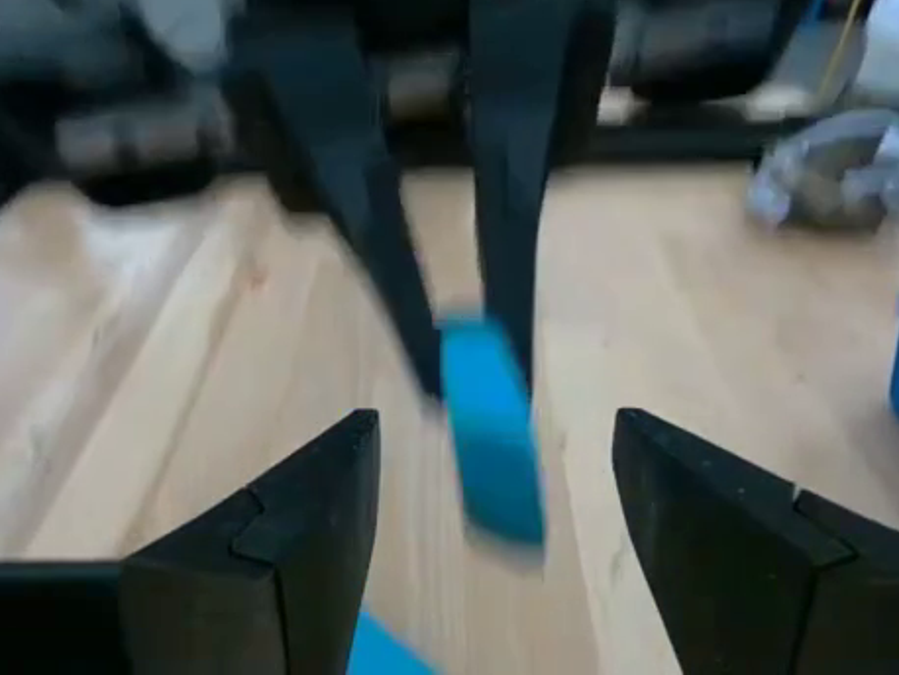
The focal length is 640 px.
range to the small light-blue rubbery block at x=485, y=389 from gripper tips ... 2.0 cm.
